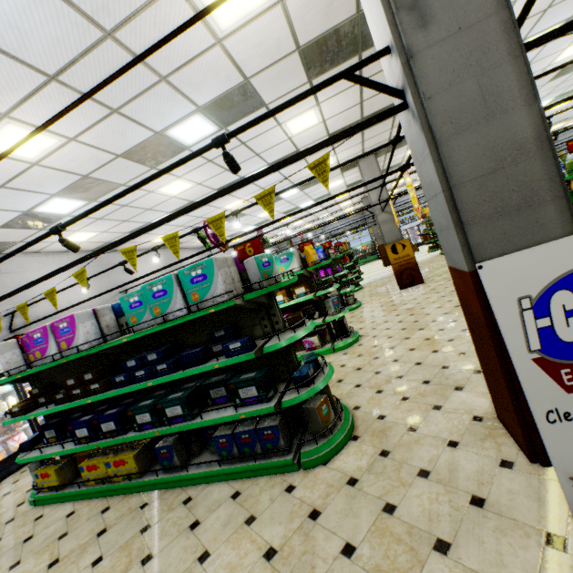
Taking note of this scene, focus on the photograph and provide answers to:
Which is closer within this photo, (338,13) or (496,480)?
(496,480)

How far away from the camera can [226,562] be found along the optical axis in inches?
91.4

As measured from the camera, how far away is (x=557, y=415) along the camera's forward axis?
5.28ft

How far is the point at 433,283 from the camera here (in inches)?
379

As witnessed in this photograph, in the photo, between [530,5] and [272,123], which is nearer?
[530,5]

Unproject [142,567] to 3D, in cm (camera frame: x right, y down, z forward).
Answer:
(-126, 246, 256)

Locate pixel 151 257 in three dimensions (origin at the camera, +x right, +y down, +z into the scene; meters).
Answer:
(-6.04, -1.31, 13.04)

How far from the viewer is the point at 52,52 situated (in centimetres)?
305

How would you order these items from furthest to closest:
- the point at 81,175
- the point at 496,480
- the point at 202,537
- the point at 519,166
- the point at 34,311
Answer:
the point at 34,311 → the point at 81,175 → the point at 202,537 → the point at 496,480 → the point at 519,166

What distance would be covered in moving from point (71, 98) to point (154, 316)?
3.03 metres

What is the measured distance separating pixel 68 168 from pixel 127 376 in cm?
401

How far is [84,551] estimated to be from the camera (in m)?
3.01

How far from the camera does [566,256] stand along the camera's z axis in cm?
161

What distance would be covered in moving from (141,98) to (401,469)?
5.50 m

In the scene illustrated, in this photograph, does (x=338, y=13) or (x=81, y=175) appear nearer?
(x=338, y=13)

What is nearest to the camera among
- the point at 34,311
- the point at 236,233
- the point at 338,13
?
the point at 338,13

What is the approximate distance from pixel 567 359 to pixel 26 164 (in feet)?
22.5

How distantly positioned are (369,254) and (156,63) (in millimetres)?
27328

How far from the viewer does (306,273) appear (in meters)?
6.44

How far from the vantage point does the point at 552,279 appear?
64.0 inches

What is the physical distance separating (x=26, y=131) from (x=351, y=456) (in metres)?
5.80

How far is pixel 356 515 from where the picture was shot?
2.33 m

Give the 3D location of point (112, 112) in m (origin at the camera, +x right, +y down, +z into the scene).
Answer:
(-2.50, -2.50, 4.18)
